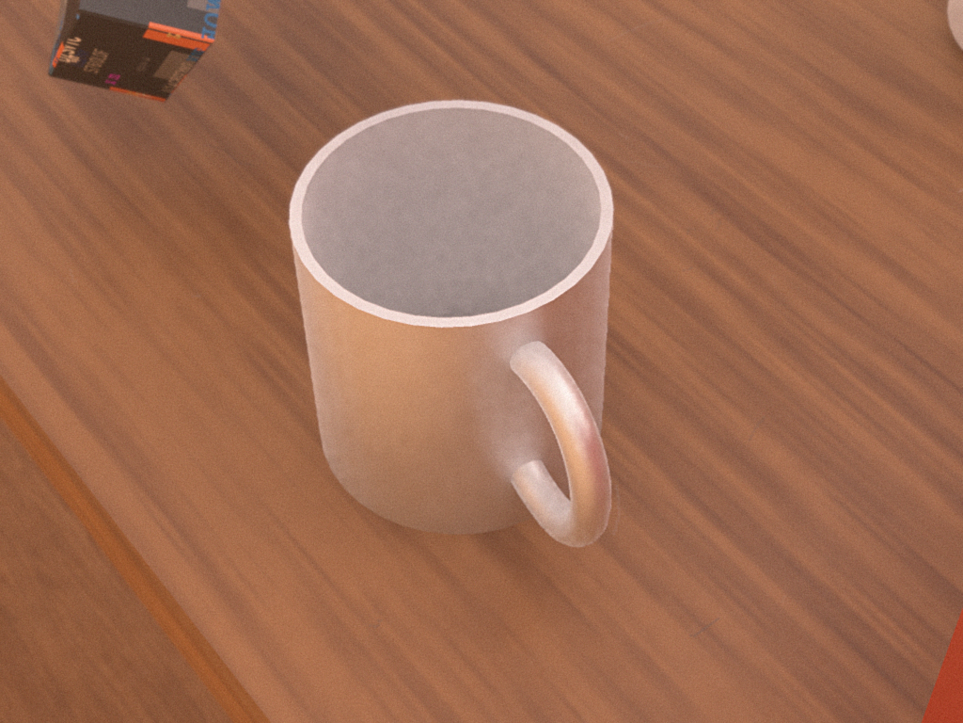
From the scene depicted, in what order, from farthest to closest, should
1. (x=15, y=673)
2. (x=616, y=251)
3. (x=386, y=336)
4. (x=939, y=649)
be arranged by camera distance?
(x=15, y=673) → (x=616, y=251) → (x=939, y=649) → (x=386, y=336)

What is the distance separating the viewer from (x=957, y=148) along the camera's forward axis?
1.833 ft

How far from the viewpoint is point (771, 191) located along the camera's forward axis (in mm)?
547

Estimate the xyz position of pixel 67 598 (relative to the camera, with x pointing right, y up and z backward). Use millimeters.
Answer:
(-309, -177, -1266)

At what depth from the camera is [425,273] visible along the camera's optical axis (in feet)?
1.62

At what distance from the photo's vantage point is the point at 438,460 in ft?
1.44

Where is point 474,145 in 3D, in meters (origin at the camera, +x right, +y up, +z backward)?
(-0.002, 0.058, -0.458)

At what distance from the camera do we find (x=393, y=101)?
0.58 meters

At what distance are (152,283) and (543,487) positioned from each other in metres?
0.16

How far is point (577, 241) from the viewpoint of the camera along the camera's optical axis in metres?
0.46

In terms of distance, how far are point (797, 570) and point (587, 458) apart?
87mm

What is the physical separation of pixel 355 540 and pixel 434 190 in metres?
0.10

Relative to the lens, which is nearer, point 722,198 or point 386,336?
point 386,336

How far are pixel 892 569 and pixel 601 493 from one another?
98 millimetres

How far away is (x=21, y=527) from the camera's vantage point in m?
1.31

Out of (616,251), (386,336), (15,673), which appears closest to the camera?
(386,336)

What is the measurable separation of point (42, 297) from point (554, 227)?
16.6cm

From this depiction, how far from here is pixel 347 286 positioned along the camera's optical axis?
47.7 cm

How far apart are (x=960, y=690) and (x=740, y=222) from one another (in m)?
0.28

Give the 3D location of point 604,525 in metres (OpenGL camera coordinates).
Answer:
(0.030, -0.040, -0.413)

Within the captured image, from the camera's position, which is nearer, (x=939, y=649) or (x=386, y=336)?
(x=386, y=336)

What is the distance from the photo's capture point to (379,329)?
1.325ft
